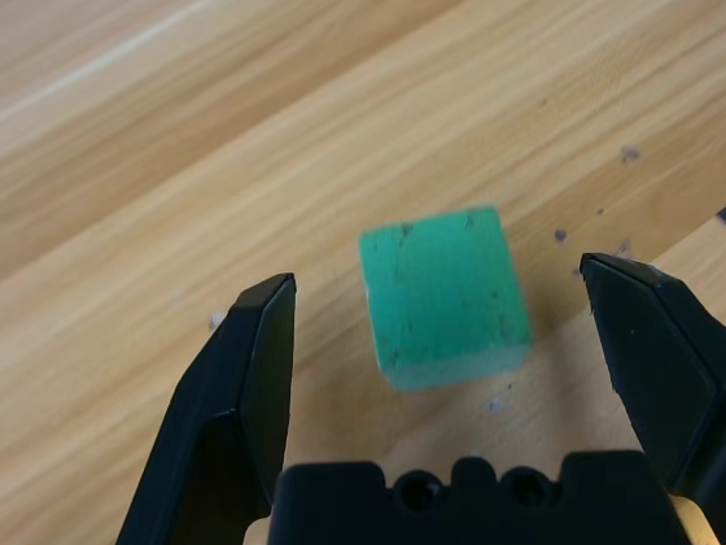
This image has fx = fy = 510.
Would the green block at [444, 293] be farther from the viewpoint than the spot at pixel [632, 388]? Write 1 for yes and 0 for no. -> 1
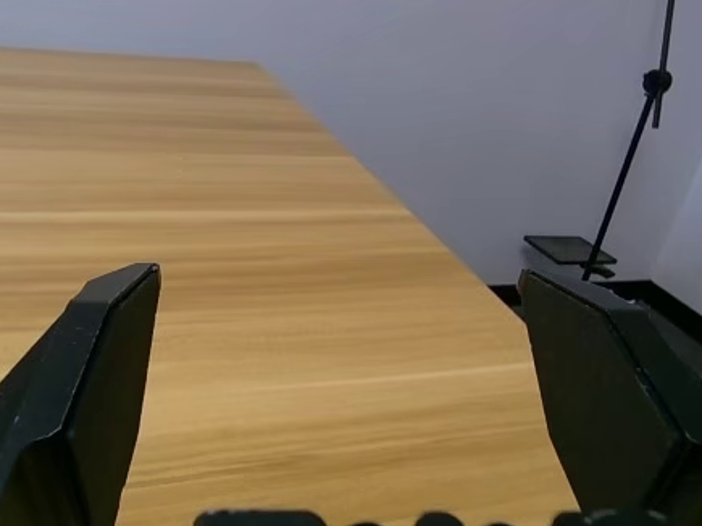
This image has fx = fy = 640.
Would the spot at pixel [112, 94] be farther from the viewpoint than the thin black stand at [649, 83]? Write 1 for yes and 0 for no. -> 0
